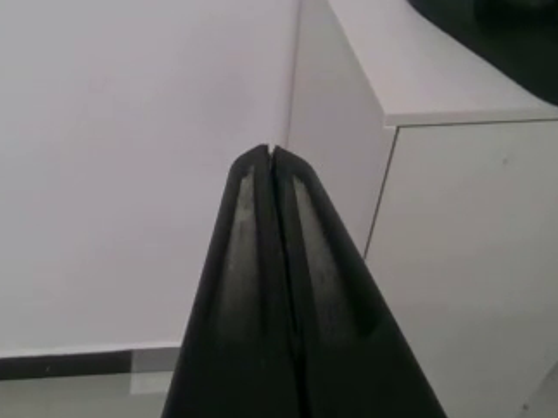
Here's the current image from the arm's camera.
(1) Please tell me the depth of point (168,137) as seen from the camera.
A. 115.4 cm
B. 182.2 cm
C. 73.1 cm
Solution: C. 73.1 cm
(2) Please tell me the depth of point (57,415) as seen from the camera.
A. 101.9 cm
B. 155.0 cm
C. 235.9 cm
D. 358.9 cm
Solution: A. 101.9 cm
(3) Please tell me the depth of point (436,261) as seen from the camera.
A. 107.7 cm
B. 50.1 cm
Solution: B. 50.1 cm
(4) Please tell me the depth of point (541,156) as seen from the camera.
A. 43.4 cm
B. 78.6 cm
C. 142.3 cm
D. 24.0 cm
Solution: A. 43.4 cm
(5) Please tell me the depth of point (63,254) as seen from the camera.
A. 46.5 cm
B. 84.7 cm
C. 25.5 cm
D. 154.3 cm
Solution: B. 84.7 cm
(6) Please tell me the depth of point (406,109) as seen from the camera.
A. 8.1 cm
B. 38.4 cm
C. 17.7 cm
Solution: B. 38.4 cm
